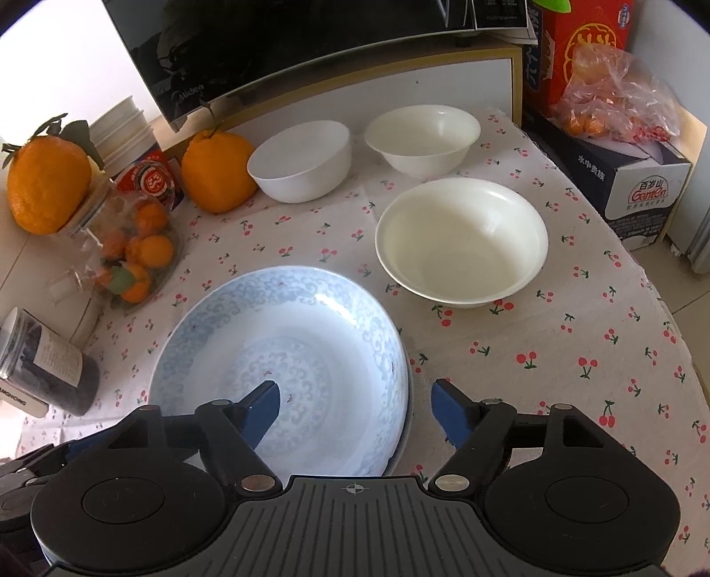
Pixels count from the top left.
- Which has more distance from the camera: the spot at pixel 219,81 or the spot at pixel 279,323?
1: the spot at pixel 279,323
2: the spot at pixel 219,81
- 2
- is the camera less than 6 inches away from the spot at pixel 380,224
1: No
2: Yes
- 1
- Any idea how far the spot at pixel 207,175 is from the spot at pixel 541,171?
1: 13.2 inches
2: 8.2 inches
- 1
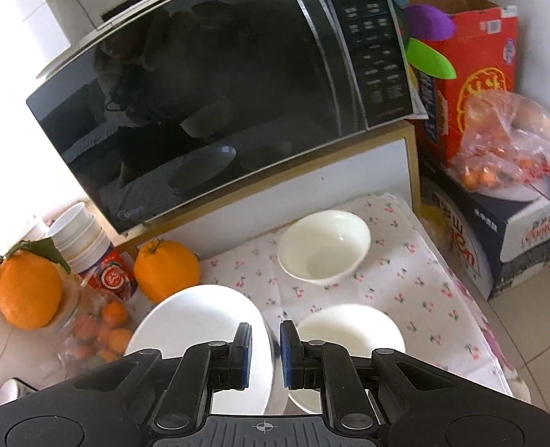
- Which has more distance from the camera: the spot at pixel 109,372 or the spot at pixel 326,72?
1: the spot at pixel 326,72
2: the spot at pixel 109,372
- 1
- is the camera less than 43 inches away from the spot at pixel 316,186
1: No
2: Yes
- 2
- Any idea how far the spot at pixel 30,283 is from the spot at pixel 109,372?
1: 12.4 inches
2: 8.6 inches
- 1
